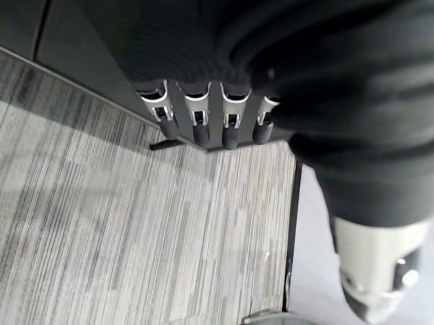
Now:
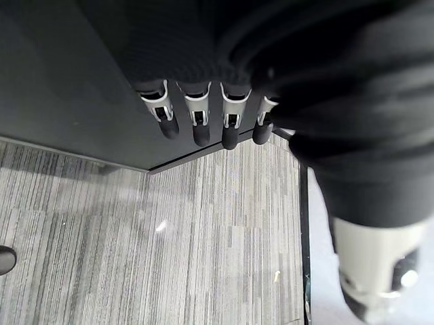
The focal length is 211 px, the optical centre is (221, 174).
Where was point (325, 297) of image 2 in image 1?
[303, 279]
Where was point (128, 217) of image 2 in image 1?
[166, 187]
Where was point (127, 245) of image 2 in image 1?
[164, 210]
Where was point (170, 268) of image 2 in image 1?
[191, 234]
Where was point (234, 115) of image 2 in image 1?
on the gripper
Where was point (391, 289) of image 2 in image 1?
on the gripper
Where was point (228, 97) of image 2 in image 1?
on the gripper
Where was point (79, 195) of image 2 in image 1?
[134, 163]
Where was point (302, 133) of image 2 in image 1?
on the gripper
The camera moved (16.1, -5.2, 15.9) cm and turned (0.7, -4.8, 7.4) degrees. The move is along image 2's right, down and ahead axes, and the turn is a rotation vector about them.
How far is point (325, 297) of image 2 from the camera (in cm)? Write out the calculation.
Same point in image 1: (303, 279)
Lens distortion: small
With the camera's turn undone = (303, 279) rotated by (-0.7, 4.8, -7.4) degrees = (338, 273)
Shift in y = 273 - 297 = -24 px
Pixels from centre = 273 - 174 = 99 px
Depth = (focal length · move down - pixels from centre · move ahead) / shift = (211 · (-5.2) - 99 · 15.9) / (-24) = (-1097.2 - 1574.1) / (-24) = -2671.3 / (-24) = 111.3 cm
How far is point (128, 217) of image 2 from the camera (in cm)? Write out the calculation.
Same point in image 1: (166, 187)
Lens distortion: small
With the camera's turn undone = (166, 187) rotated by (-0.7, 4.8, -7.4) degrees = (187, 195)
Shift in x = 187 - 128 = 59 px
Pixels from centre = 187 - 221 = -34 px
Depth = (focal length · move right - pixels from centre · move ahead) / shift = (211 · 16.1 - (-34) · 15.9) / 59 = (3397.1 - (-540.6)) / 59 = 3937.7 / 59 = 66.7 cm
